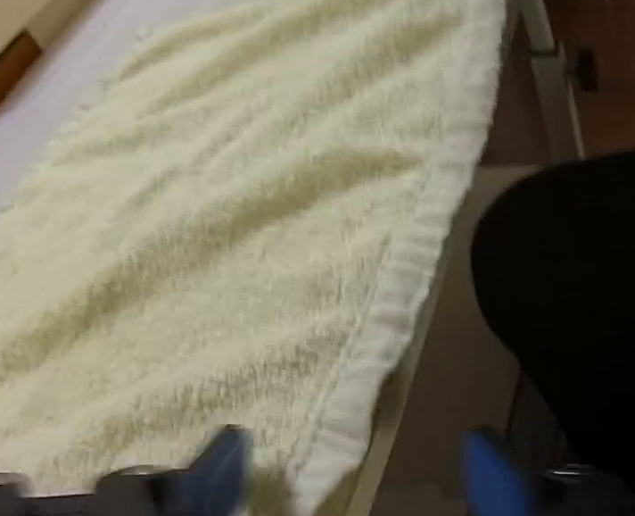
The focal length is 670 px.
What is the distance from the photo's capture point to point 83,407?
0.219 metres

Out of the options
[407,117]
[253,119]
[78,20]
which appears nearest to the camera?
[407,117]

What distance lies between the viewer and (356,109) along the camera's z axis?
0.263 metres

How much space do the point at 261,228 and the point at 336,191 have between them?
3.0 centimetres

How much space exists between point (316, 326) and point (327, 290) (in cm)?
1.4

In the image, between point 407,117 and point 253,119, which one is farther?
point 253,119

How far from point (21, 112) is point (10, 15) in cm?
13.0

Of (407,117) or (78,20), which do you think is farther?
(78,20)

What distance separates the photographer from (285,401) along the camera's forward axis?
18.5 centimetres

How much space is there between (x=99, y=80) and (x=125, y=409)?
25.7 centimetres

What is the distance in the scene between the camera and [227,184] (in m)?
0.261

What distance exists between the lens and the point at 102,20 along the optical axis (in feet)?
1.602

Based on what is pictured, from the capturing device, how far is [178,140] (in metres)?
0.302

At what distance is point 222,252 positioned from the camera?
9.41 inches

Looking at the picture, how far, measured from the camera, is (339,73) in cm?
28.1

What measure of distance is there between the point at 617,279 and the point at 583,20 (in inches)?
49.48

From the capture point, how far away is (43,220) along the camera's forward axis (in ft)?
1.034

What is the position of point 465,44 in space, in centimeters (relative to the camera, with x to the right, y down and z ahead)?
(6.0, -8.9, 26.3)

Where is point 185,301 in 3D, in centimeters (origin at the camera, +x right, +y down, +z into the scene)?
(-4.7, 1.5, 23.1)

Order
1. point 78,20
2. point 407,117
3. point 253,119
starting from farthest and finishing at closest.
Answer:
1. point 78,20
2. point 253,119
3. point 407,117

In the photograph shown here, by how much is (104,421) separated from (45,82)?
33.3 cm

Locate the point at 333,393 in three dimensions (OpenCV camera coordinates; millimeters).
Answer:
(4, 37, 179)
